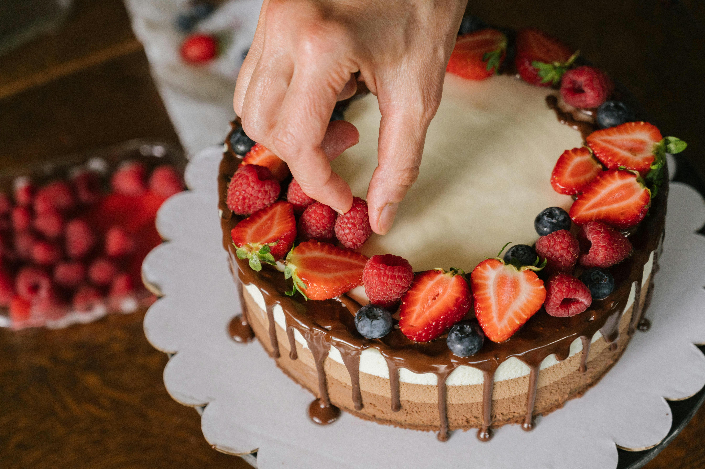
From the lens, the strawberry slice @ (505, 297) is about 37.6 cm away.
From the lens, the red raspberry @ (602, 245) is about 38.5 cm away.
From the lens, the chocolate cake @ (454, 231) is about 41.9 cm away.
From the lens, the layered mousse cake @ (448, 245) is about 41.5 cm away.
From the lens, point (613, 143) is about 42.6 cm away.
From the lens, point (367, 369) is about 39.6 cm away.
